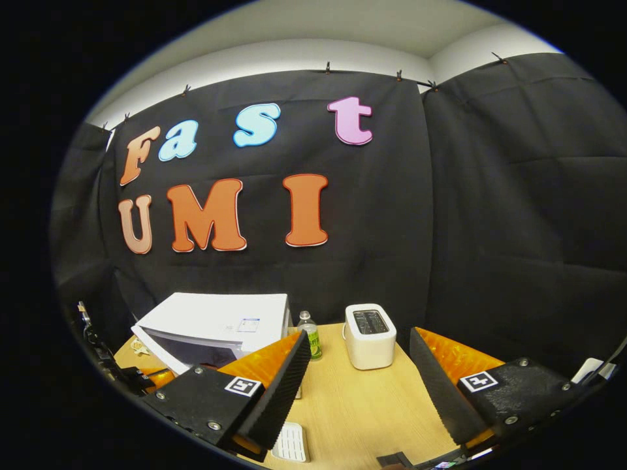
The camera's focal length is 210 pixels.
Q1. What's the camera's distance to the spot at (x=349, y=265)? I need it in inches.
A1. Somewhere near 33.7 in.

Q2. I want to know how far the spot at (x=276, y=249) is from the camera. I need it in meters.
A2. The spot at (x=276, y=249) sits about 0.830 m away.

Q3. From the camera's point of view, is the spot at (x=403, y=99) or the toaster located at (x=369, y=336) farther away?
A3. It would be the spot at (x=403, y=99).

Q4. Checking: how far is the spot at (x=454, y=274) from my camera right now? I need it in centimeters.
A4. I'd estimate 75.8 cm.

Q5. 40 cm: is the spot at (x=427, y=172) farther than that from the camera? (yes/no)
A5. yes

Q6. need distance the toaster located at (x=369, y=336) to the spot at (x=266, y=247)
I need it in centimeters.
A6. Roughly 53.8 cm.

